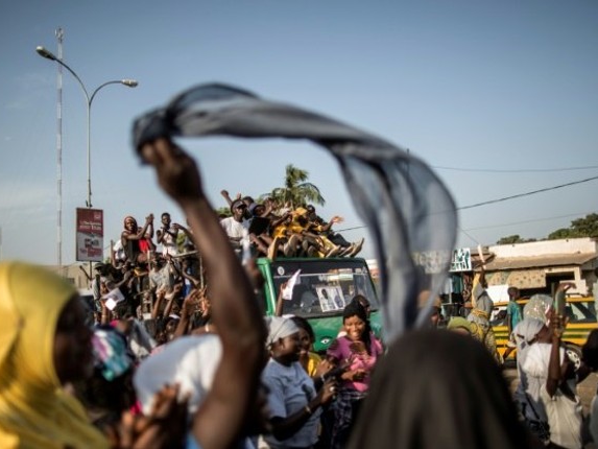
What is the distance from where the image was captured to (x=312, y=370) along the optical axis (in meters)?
5.36

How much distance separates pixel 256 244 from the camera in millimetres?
10077

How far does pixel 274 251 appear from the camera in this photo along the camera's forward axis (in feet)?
30.6

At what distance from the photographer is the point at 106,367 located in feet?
9.37

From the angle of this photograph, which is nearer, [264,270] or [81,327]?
[81,327]

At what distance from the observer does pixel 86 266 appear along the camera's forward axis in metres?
19.9

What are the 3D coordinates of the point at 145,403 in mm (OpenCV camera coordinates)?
(-475, 553, 1845)

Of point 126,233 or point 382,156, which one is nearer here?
point 382,156

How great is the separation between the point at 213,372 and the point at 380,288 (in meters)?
0.58

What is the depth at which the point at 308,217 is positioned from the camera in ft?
36.3

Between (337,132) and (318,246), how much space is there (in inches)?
354

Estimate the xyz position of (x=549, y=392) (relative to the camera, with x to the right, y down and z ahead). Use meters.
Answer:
(1.93, 1.29, 4.61)

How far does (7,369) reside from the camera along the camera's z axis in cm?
170

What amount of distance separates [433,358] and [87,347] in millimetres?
1048

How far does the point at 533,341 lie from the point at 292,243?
4910 mm

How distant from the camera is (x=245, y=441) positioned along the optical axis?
3084mm

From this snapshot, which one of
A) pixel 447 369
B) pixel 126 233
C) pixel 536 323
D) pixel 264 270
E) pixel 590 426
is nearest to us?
pixel 447 369

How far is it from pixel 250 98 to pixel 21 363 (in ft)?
3.25

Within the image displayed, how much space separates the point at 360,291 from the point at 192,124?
8.37 meters

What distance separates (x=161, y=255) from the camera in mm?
11201

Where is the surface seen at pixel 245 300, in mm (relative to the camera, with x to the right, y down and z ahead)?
(-137, 194, 1534)

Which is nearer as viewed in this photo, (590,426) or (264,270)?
(590,426)

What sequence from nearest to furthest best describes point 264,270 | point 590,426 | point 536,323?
1. point 590,426
2. point 536,323
3. point 264,270
